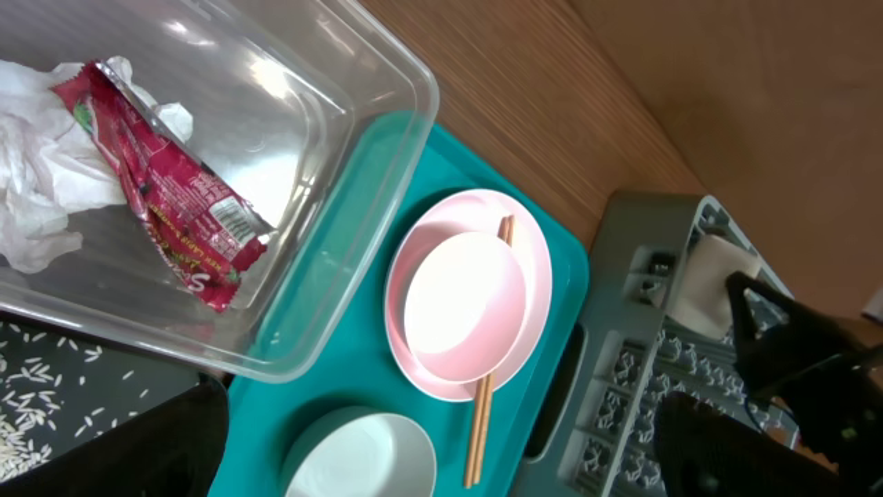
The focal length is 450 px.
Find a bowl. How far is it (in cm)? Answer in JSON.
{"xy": [363, 453], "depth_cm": 35.9}
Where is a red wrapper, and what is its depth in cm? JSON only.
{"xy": [200, 221], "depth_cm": 26.4}
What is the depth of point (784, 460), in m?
0.064
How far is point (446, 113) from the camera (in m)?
0.383
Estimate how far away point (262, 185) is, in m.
0.299
